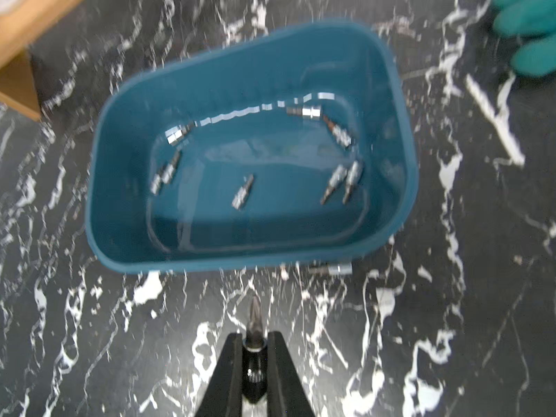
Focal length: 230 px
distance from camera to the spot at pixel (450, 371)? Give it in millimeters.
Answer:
Close to 176 mm.
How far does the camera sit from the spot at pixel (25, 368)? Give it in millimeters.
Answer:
About 230 mm.
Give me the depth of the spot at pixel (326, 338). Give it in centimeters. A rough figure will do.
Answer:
Roughly 19 cm.
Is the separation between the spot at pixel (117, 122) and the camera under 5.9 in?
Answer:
no
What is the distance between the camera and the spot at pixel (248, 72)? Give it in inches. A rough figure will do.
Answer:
Roughly 8 in from the viewpoint.
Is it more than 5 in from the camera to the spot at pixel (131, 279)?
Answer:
yes
